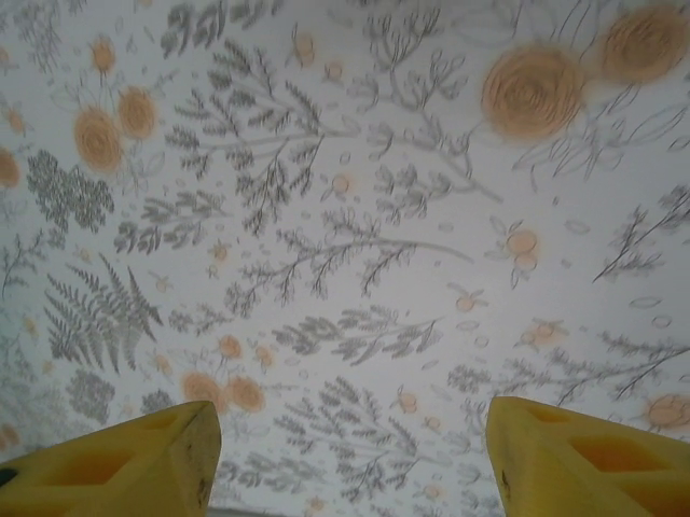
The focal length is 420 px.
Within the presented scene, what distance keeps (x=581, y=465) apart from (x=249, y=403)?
27.3 centimetres

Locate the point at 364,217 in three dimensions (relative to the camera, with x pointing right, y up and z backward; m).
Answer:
(0.009, 0.022, -0.221)

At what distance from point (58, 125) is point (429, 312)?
273 mm

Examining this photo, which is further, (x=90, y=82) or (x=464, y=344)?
(x=90, y=82)

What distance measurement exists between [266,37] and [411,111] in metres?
0.082

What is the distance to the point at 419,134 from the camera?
197 millimetres

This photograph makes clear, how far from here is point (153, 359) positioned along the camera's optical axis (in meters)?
0.327

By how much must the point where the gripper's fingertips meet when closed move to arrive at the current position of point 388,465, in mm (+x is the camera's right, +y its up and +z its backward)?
(25, -100, -181)

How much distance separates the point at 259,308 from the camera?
269 millimetres

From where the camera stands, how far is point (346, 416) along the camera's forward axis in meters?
0.273

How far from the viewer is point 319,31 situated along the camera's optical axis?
197 mm

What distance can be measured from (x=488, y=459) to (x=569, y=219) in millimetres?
148

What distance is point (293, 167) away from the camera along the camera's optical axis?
227mm

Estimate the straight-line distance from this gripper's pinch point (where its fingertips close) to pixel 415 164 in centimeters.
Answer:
14.0

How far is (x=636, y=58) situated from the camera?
158mm

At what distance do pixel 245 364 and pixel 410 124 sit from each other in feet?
0.635

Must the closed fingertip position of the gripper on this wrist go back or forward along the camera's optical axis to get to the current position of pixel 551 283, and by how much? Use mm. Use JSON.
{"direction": "forward", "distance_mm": 105}

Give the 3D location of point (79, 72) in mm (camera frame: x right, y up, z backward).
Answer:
(-168, 116, -259)

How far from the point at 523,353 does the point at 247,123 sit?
190mm

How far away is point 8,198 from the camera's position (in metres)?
0.328

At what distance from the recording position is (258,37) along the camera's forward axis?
0.209 m

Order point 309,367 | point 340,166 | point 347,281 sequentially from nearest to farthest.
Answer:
point 340,166 < point 347,281 < point 309,367

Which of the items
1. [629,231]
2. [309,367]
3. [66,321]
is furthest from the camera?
[66,321]

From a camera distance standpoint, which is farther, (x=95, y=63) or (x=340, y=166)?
(x=95, y=63)

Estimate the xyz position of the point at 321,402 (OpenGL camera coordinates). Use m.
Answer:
(-0.017, -0.095, -0.276)

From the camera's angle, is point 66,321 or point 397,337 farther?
point 66,321

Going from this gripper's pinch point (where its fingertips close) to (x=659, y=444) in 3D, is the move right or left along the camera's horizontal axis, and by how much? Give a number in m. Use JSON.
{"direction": "right", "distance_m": 0.050}
